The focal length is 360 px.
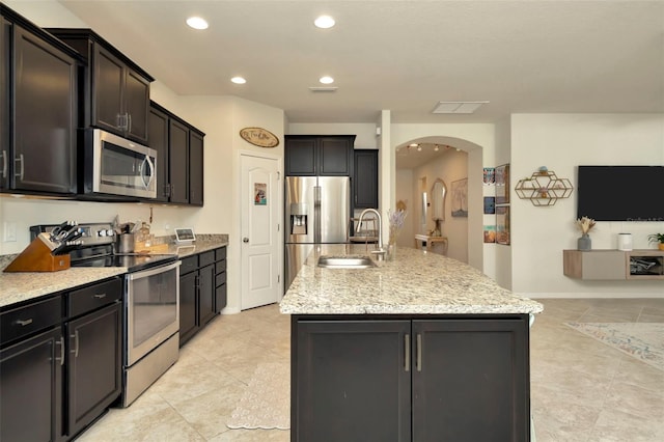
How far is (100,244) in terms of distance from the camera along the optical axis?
2832mm

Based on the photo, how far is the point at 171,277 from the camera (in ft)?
9.22

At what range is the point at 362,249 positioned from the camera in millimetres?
3316

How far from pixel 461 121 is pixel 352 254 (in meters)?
3.75

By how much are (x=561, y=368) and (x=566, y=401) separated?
560 mm

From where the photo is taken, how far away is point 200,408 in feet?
7.32

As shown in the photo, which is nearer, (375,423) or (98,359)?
(375,423)

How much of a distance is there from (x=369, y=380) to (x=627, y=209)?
5.76 meters

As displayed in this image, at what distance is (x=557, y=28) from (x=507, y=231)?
3073 mm

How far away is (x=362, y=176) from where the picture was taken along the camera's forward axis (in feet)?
18.2

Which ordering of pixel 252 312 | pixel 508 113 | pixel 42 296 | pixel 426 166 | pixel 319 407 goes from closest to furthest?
pixel 319 407 → pixel 42 296 → pixel 252 312 → pixel 508 113 → pixel 426 166

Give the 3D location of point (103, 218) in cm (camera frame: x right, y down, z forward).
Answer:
(-192, -2, 301)

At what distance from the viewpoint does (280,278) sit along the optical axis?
5.02m

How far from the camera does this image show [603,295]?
5.29 m

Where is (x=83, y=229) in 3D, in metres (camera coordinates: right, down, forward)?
(-1.85, 0.07, 2.67)

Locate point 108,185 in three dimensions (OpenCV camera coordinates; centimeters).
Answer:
(-147, -23, 236)

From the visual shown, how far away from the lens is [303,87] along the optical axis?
4.15 m

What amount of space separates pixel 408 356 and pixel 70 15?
326 cm

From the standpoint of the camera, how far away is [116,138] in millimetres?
2438

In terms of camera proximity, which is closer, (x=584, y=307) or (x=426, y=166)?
(x=584, y=307)

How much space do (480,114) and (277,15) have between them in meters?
3.61

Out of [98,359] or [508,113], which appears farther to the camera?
[508,113]

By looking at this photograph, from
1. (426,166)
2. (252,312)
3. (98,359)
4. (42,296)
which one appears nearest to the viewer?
(42,296)
